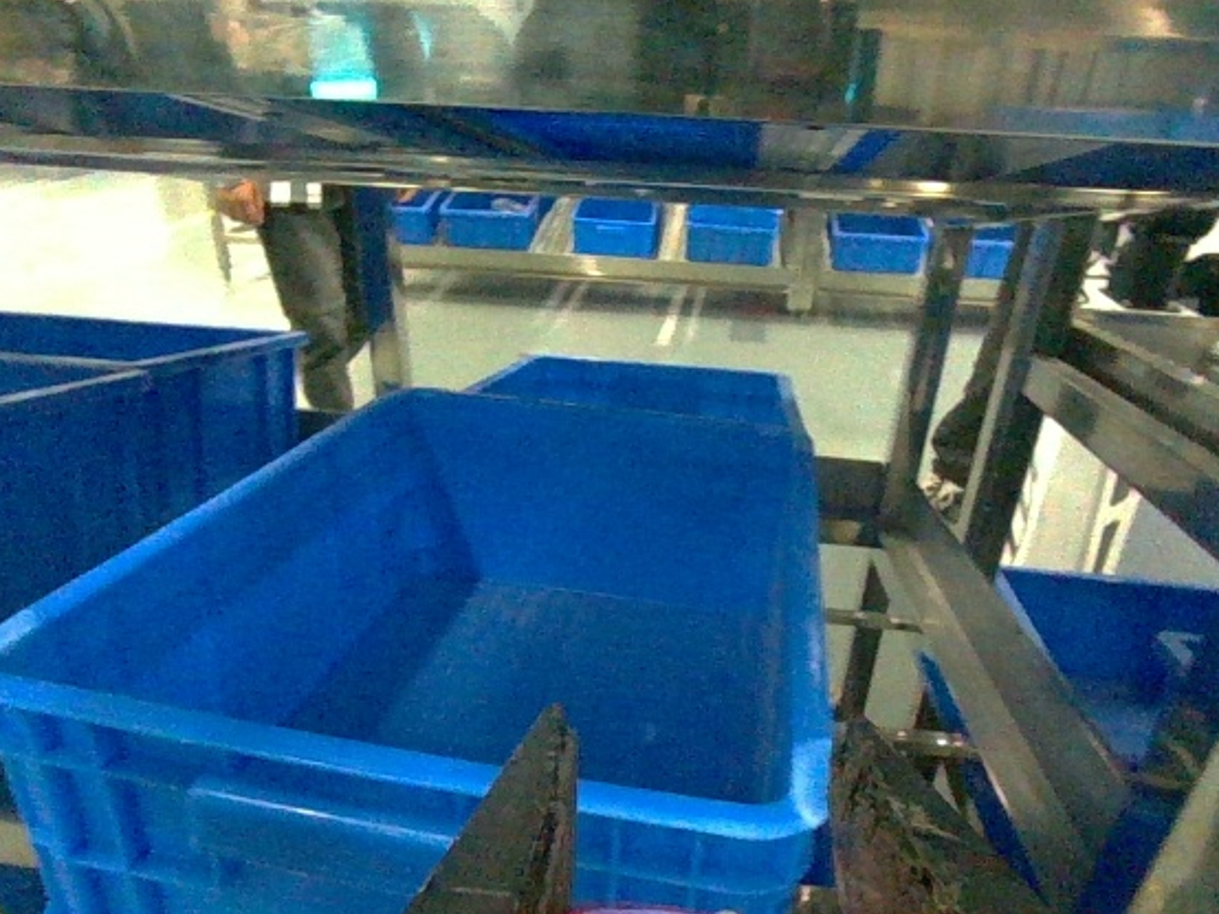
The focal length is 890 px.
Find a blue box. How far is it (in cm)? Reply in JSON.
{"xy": [399, 666], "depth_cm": 63.7}
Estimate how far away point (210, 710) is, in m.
0.471
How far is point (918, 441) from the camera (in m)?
1.050
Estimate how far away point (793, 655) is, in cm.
37.4
